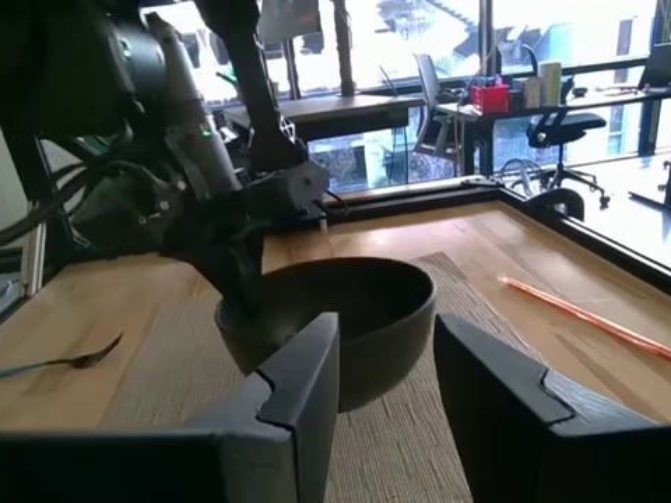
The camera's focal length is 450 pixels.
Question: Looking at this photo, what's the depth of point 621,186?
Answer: roughly 3300 millimetres

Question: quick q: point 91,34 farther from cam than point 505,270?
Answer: no

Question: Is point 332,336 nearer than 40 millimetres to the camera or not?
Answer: no

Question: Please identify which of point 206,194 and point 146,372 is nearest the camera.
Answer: point 206,194

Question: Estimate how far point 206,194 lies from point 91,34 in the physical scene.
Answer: roughly 106 millimetres

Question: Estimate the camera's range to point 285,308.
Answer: roughly 359 millimetres

